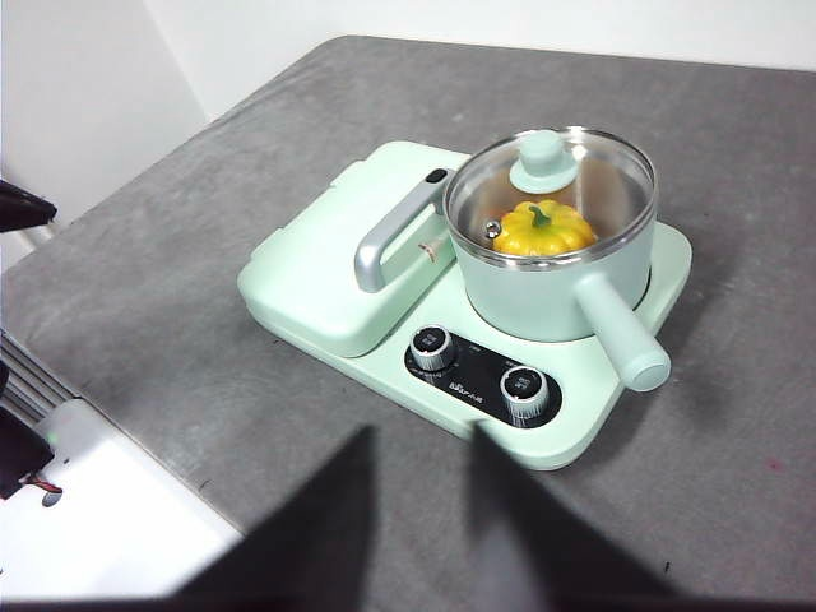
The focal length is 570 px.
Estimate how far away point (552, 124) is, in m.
0.751
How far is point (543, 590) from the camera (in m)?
0.068
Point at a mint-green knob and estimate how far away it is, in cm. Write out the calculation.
Pixel: (545, 168)
Opposite edges: (511, 182), (564, 149)
Span in the image = √((564 − 511)² + (182 − 149)²) = 62 px
Physical span ≈ 4.4 cm
Depth = focal length × physical span ÷ span in the image = 570 × 4.4 ÷ 62 = 40.5 cm
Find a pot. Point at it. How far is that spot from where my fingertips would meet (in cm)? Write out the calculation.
Where the fingertips would meet: pixel (422, 442), depth ≈ 12.3 cm
Pot: pixel (579, 293), depth ≈ 40.0 cm
Forward = object depth − fingertip depth = 40.0 − 12.3 = 27.7 cm
Right of the fingertips ≈ 11.1 cm
Down from the fingertips ≈ -3.7 cm
Straight-line distance = √(forward² + right² + down²) = √(27.7² + 11.1² + (-3.7)²) = 30.1 cm
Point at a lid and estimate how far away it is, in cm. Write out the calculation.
Pixel: (590, 171)
Opposite edges: (445, 207), (655, 188)
Span in the image = √((655 − 445)² + (207 − 188)²) = 211 px
Physical span ≈ 15.4 cm
Depth = focal length × physical span ÷ span in the image = 570 × 15.4 ÷ 211 = 41.6 cm
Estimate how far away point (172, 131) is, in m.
1.567
